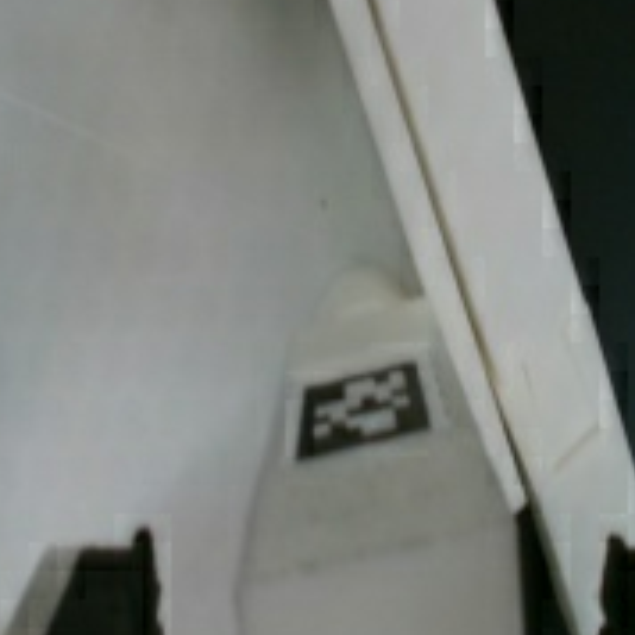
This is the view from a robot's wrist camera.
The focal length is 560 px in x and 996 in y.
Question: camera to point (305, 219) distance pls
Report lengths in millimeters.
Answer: approximately 145 mm

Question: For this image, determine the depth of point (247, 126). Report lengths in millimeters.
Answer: approximately 143 mm

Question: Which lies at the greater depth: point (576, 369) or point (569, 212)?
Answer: point (569, 212)

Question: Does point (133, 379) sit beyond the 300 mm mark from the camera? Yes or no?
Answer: no

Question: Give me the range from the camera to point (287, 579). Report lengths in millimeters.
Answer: approximately 68 mm

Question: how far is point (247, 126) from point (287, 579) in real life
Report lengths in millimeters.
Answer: approximately 89 mm

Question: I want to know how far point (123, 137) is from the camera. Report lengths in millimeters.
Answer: approximately 145 mm

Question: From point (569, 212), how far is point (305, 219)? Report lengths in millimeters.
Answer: approximately 68 mm

